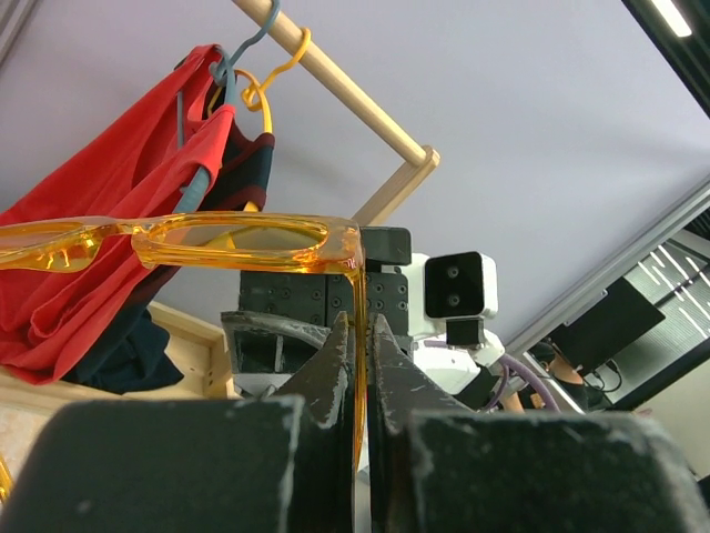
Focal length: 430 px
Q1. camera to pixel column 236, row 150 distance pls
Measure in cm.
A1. 47.9

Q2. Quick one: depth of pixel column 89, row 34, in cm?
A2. 68.0

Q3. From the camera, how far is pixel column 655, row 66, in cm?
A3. 69.2

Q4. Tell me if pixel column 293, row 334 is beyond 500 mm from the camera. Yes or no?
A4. No.

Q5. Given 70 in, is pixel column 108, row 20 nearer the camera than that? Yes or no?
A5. Yes.

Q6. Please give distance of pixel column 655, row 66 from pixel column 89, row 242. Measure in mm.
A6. 855

